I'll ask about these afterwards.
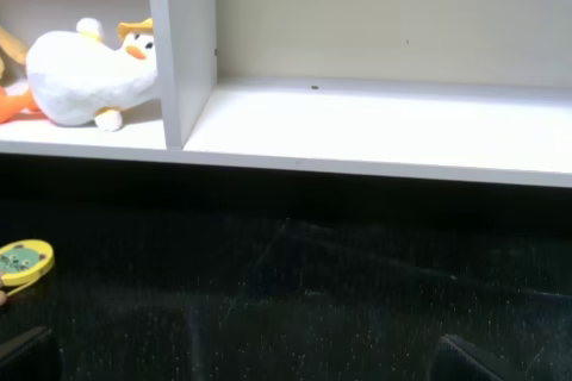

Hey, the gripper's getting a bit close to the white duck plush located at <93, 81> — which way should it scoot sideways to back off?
right

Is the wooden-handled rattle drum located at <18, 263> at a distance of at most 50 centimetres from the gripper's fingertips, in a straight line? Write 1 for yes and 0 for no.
1

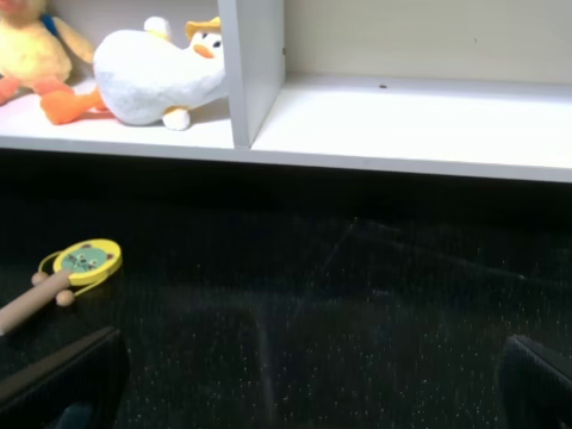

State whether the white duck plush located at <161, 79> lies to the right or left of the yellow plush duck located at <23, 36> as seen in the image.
right

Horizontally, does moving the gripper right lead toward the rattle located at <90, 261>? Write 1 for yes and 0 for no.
0

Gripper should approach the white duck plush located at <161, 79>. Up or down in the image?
up

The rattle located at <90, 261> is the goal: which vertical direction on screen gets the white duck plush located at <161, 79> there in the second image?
down

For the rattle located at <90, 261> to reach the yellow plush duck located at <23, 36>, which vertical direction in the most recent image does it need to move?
up

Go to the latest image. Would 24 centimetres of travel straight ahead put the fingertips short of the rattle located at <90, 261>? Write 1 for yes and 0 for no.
0

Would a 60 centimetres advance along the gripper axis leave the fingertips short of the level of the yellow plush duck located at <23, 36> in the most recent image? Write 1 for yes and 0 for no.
0

